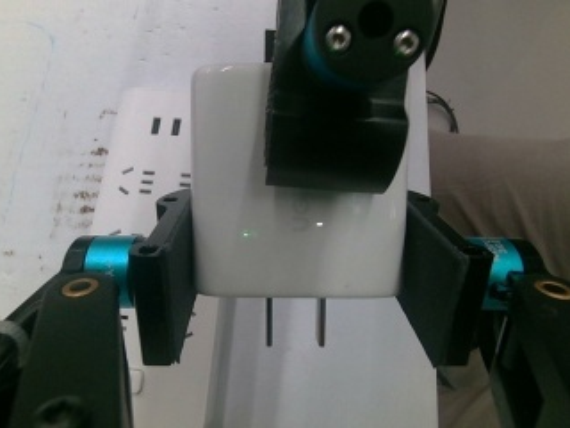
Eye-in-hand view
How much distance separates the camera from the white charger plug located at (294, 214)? Roughly 9.1 centimetres from the viewpoint.
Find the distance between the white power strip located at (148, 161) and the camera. That's 24.5 centimetres.
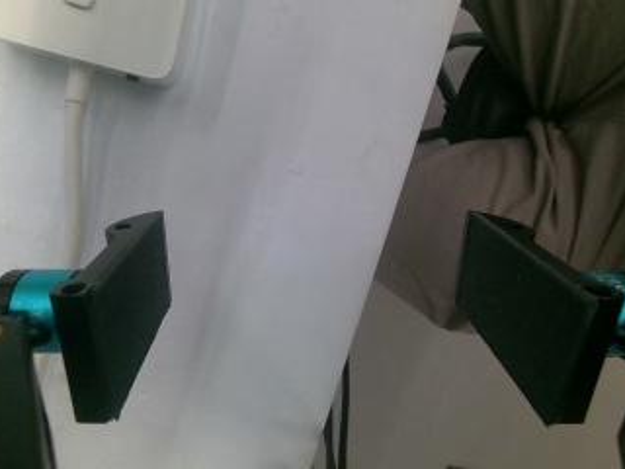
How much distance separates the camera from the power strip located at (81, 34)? Roughly 17.0 centimetres from the viewpoint.
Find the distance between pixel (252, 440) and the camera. That's 26.5 centimetres.
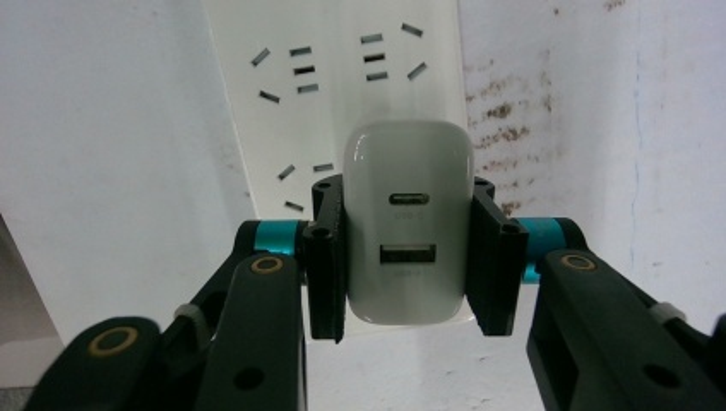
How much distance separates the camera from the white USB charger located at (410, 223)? Roughly 9.4 centimetres from the viewpoint.
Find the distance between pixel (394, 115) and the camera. That's 13.6 centimetres.
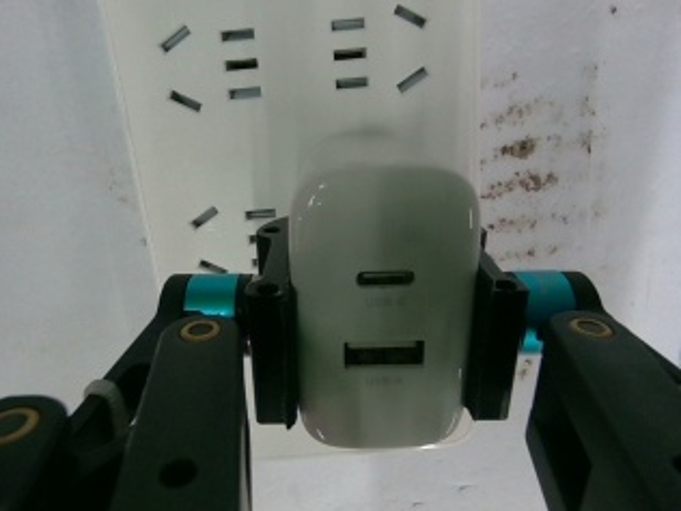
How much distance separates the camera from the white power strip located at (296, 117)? Roughly 11.1 centimetres from the viewpoint.
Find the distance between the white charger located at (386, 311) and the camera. That's 8.5 centimetres.
